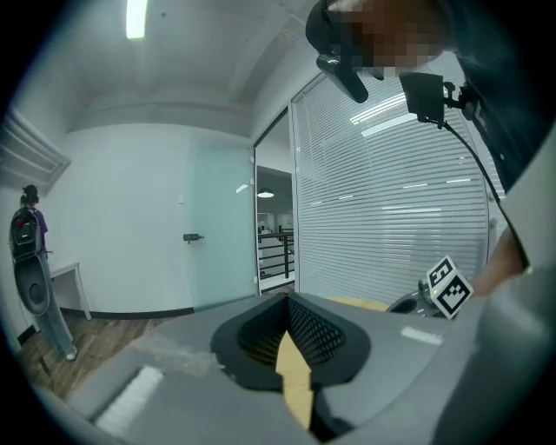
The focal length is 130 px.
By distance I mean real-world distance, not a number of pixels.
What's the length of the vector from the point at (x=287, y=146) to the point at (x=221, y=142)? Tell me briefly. About 128.9 cm.
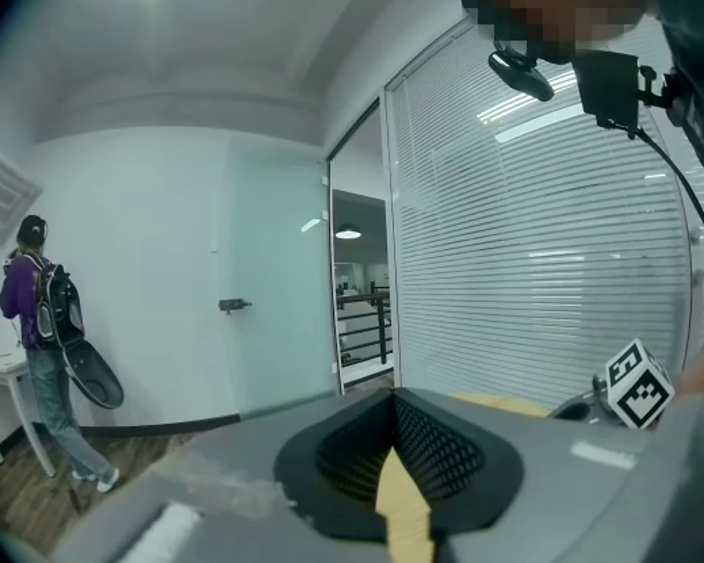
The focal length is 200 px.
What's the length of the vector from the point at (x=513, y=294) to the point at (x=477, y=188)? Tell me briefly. About 40.9 cm.
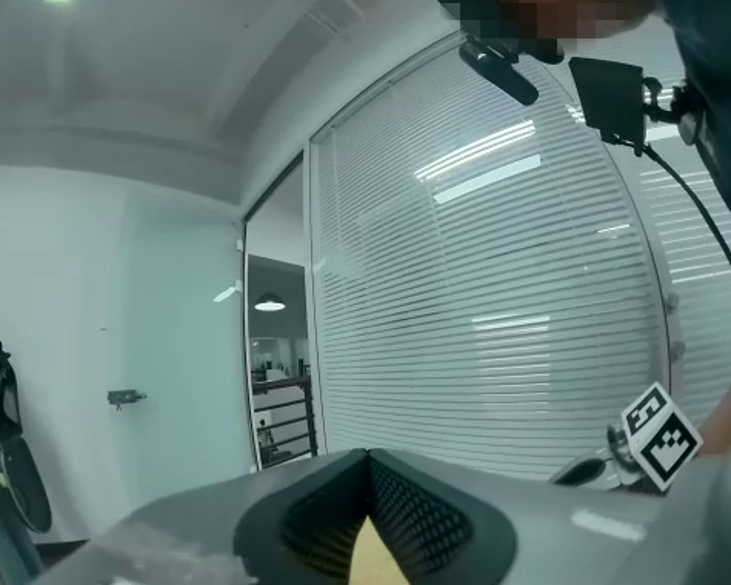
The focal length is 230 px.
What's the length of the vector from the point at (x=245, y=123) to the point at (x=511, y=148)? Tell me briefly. About 236.9 cm.
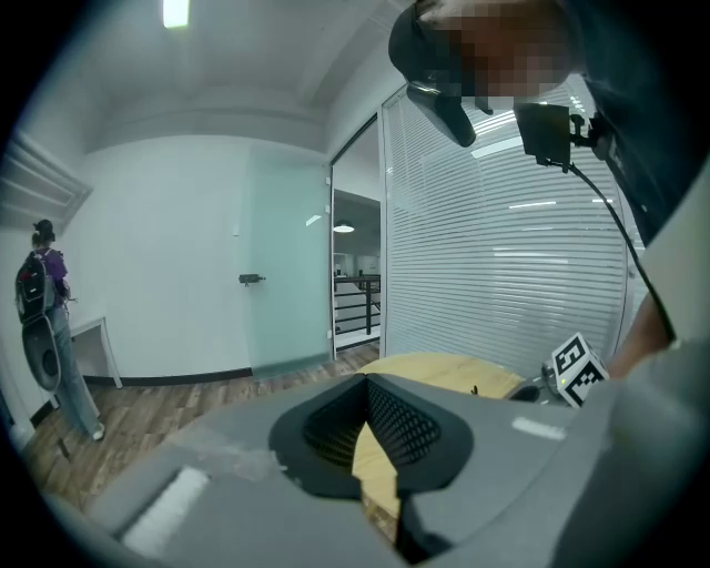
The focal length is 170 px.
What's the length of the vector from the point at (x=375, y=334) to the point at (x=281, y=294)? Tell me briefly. About 151.8 cm.
